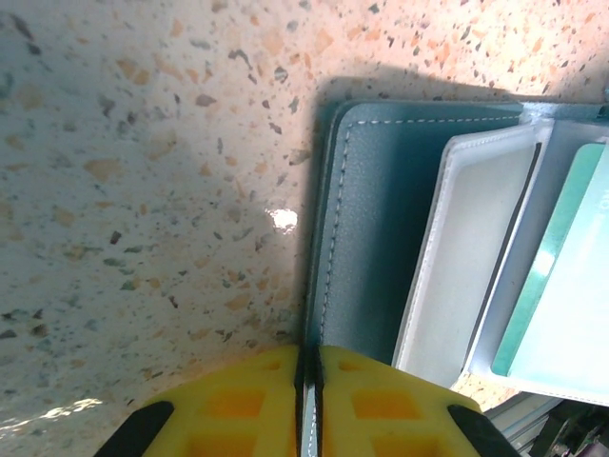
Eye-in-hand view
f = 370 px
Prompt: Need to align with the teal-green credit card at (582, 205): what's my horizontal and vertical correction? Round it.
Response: 7 centimetres to the right and 3 centimetres up

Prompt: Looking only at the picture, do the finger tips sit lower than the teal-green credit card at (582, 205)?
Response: yep

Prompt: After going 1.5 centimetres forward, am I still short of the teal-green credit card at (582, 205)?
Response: yep

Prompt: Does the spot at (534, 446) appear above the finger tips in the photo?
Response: nope

